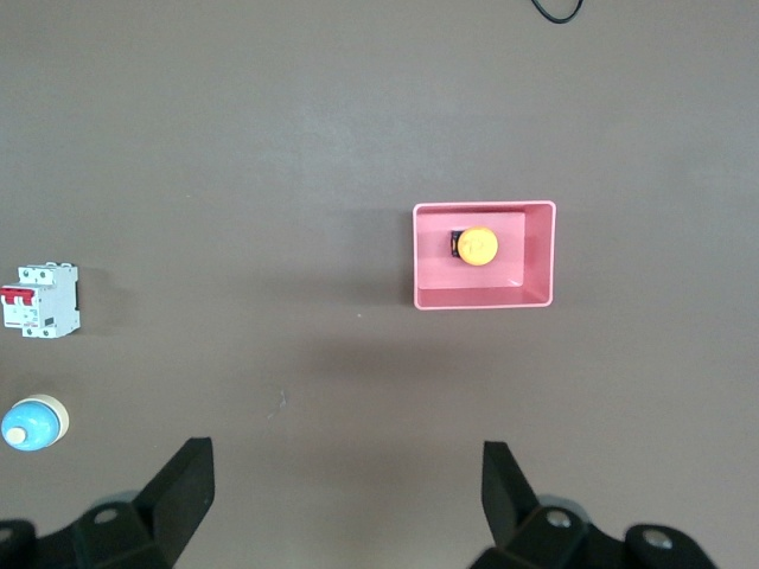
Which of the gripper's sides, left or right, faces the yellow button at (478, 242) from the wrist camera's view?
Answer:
Right
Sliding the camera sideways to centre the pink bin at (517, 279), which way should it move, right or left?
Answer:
Right
